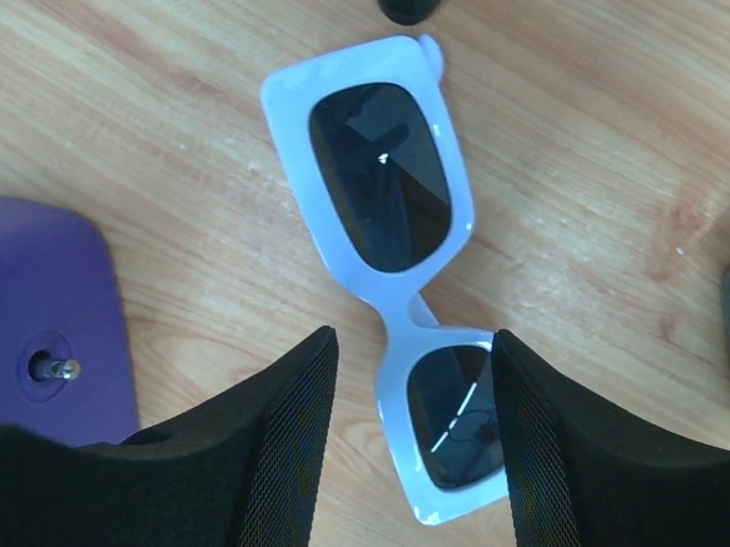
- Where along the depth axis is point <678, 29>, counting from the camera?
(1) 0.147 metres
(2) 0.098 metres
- 1
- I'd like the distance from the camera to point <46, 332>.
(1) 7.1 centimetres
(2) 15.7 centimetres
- 2
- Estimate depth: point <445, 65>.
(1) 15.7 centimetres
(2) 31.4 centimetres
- 1
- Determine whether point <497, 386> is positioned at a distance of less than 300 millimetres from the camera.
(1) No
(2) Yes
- 2
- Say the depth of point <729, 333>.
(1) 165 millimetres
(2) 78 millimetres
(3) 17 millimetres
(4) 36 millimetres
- 1
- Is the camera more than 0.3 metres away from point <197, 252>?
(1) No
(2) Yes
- 1
